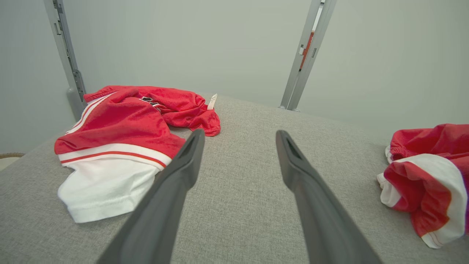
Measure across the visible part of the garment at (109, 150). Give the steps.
True size ~ 22.9 cm
Edges: (59, 197), (178, 89)
Apparent size = sqrt((178 - 59)**2 + (197 - 89)**2) = 161 px
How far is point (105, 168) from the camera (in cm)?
21.2
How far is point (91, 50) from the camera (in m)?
0.80
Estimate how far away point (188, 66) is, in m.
0.79
